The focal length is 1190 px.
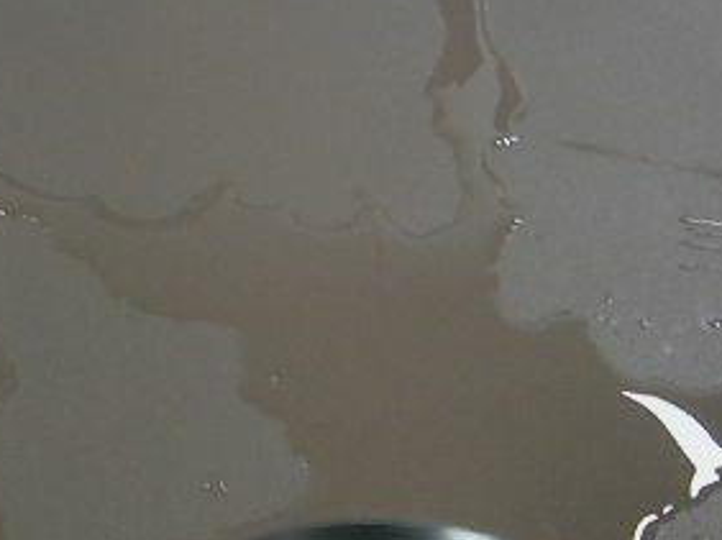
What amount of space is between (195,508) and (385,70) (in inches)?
7.38

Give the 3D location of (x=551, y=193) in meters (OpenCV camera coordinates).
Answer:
(0.053, -0.021, 0.340)

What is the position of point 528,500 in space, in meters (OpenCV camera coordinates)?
(0.035, 0.049, 0.255)

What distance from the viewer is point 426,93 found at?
1.248ft

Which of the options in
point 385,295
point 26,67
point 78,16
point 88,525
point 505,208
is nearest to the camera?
point 88,525

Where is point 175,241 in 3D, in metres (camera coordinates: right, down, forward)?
(-0.050, -0.008, 0.321)

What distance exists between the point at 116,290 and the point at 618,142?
155mm

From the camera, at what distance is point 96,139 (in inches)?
14.11

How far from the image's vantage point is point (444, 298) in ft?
0.998

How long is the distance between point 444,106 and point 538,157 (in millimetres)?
38

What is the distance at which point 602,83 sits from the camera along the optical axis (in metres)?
0.386

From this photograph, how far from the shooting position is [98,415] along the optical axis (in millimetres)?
270

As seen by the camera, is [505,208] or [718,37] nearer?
[505,208]

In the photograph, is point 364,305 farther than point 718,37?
No

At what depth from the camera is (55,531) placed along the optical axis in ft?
0.800

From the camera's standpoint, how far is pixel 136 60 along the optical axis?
0.396 m

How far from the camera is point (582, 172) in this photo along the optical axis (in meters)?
0.348

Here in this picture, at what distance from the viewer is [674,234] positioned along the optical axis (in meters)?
0.326

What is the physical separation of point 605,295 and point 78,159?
0.157 m

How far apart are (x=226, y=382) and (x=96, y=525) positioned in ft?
0.164

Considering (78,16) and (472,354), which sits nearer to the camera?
(472,354)

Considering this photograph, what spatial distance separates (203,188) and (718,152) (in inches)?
5.85

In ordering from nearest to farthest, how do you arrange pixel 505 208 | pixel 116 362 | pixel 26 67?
pixel 116 362 < pixel 505 208 < pixel 26 67
